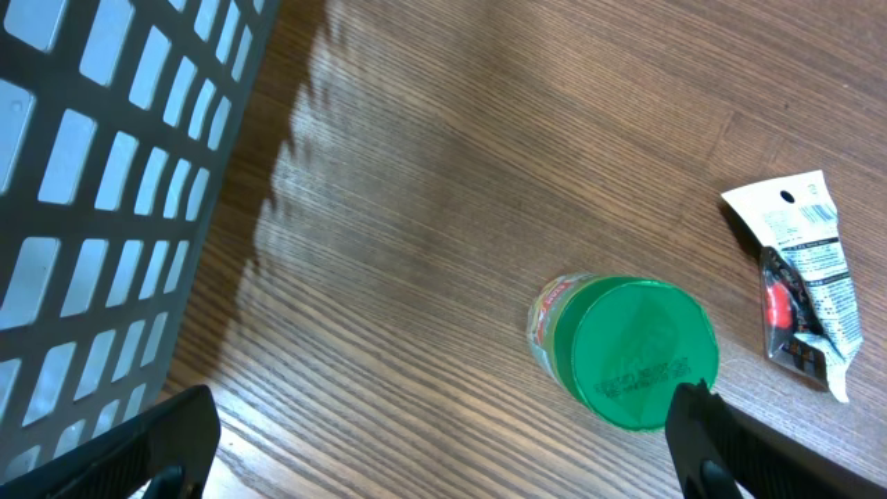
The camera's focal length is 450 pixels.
Input: How far off is the green jar from the hand's fingertips? No need to be exact.
Output: My estimate: 5 inches.
Input: Determine whether the small packet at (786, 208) is within 20 inches of the end-effector fingertips. Write 1 for yes and 0 for no.
Output: 1
Input: For alignment with the white barcode label at (821, 214), would you move the gripper left or right?
Output: Right, as far as I can tell.
Input: In gripper-forward terms, how far away is the white barcode label at (821, 214) from the tips? No need to be exact.
Output: Approximately 7 inches.
